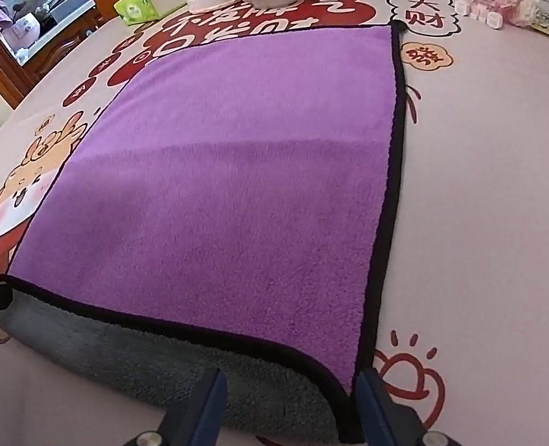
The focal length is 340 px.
> Estimate the distance from the camera to the spot at (425, 137). I need it in centimeters. Leave out the unit.
19.0
> Determine the additional camera distance of the spot at (100, 28) over the spot at (533, 193). I need it in centimeters. Leave out the unit.
52.1
> I want to know how far the spot at (480, 402) is from the camera. I need it in centimeters. Leave out the unit.
10.4
> Depth reading at the round table at (536, 239)? I need it in centimeters. Leave out the unit.
13.7
> What is the distance between the camera and the spot at (408, 300)? I need it in centimeters. Leave out the unit.
13.8
> How far from the camera would you say the spot at (329, 444) is? I need it in centimeters. Leave out the unit.
11.1
> From where this photo was taken, how far away is the spot at (508, 110)? I need it in centimeters. Leave out the unit.
19.3
